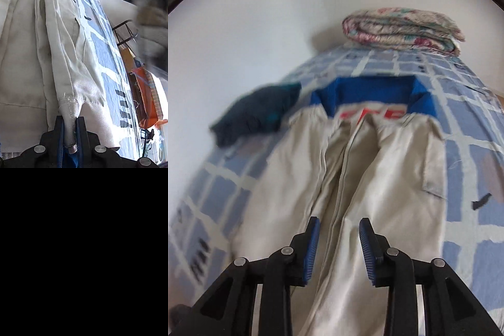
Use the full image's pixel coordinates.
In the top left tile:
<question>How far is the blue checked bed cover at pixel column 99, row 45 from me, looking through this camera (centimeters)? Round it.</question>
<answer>43</answer>
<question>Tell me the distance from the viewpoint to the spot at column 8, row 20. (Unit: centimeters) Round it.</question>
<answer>15</answer>
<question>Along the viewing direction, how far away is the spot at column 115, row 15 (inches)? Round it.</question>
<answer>87</answer>
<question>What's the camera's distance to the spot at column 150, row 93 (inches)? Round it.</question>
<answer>64</answer>
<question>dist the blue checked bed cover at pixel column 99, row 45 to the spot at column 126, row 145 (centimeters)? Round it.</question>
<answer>29</answer>
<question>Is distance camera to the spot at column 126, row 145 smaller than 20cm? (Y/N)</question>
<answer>N</answer>
